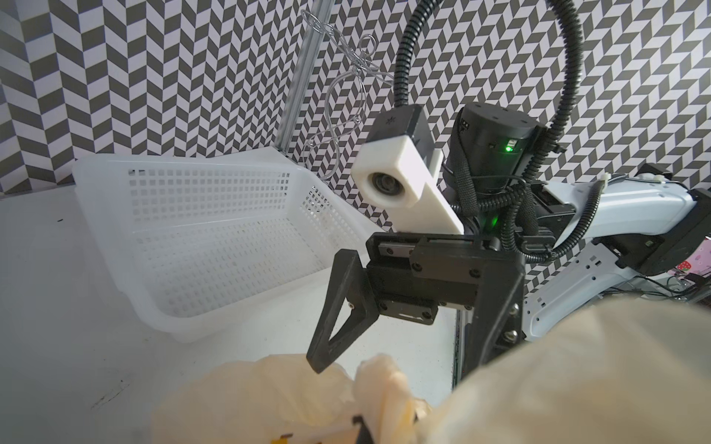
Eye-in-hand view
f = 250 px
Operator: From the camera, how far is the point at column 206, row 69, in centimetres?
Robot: 47.4 cm
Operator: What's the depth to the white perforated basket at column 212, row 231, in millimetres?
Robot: 452 mm
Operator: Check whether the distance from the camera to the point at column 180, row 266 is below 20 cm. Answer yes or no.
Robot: no
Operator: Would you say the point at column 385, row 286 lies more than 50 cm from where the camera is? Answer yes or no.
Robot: no
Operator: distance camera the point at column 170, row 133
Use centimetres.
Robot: 48.4 cm
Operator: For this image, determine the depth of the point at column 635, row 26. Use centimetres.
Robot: 48.4 cm
